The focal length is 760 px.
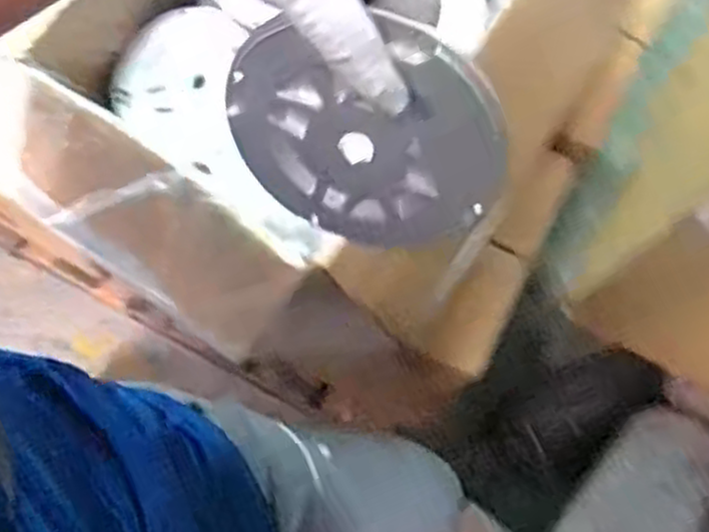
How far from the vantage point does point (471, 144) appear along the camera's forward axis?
14.04 inches

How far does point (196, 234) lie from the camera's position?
0.54m

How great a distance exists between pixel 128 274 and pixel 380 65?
0.32 m

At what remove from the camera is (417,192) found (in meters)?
0.39

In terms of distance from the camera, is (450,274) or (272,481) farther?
(450,274)

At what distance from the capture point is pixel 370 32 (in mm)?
313

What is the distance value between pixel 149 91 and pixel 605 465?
478mm

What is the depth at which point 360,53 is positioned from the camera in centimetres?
31.4

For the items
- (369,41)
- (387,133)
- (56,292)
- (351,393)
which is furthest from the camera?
(56,292)

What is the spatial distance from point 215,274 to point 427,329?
19.0cm

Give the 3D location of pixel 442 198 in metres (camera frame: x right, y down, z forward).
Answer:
(0.042, -0.032, 0.384)

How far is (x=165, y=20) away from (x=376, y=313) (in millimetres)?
315

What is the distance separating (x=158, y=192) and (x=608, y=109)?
1.593 feet

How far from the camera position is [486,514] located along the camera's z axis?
2.927 feet

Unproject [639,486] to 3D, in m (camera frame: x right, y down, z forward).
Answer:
(0.221, 0.173, 0.611)

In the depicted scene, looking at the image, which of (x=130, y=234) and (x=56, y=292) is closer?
(x=130, y=234)

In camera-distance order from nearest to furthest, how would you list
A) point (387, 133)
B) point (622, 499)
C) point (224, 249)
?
point (387, 133), point (224, 249), point (622, 499)

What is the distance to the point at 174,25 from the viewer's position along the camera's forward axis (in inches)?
25.86

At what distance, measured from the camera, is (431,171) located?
0.38 m

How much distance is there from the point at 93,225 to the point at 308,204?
0.22m

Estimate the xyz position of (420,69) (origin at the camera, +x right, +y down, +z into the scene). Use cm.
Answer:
(2.6, -8.1, 33.1)

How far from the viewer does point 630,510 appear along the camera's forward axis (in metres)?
0.60

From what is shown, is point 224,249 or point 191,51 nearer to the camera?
point 224,249
